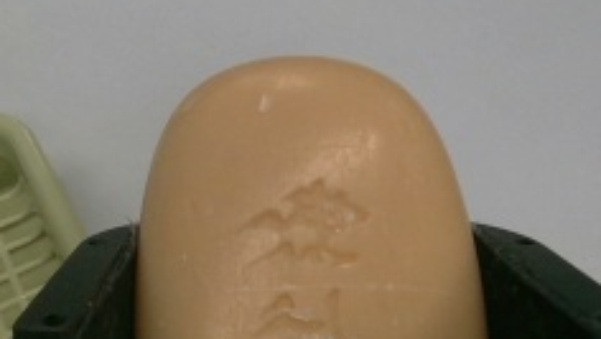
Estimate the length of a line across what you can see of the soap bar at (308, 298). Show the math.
Real size ≈ 5.0 cm
Edge pixels: (138, 298), (480, 298)
Size in pixels = 480 - 138 = 342 px
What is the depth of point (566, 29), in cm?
26.5
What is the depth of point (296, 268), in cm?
7.6
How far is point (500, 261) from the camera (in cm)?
8.3
